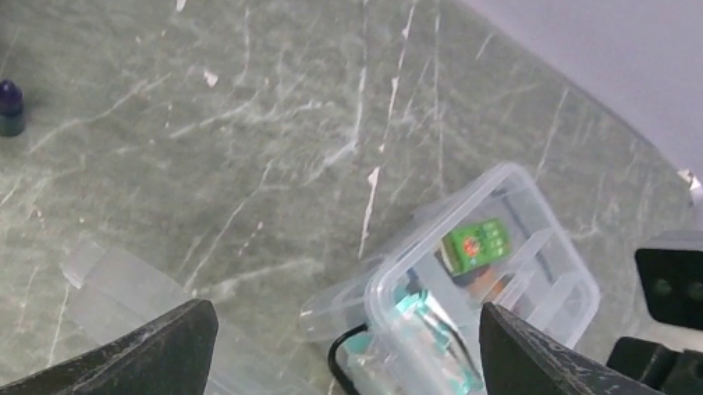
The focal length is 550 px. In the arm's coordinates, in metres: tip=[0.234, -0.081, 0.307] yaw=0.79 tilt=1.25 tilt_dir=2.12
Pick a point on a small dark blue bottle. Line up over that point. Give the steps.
Small dark blue bottle: at (4, 102)
Spot straight below the gripper: (136, 381)
Gap right in the picture ≈ -0.108 m
Gap up in the picture ≈ 0.162 m
Picture right, in the arm's axes = (cos(yaw), sin(yaw)) = (cos(0.79), sin(0.79)) = (0.704, 0.710)
Picture up, in the arm's axes = (-sin(yaw), cos(yaw)) = (-0.710, 0.704)
Move = gap right × picture right + gap up × picture up = -0.108 × (0.704, 0.710) + 0.162 × (-0.710, 0.704) = (-0.191, 0.037) m
Goal = tip + move = (0.234, -0.081) + (-0.191, 0.037) = (0.043, -0.044) m
Length of the move = √((-0.191)² + 0.037²) = 0.195 m
Lined up before the move (within 0.02 m)? 0.195 ≥ 0.02, so no
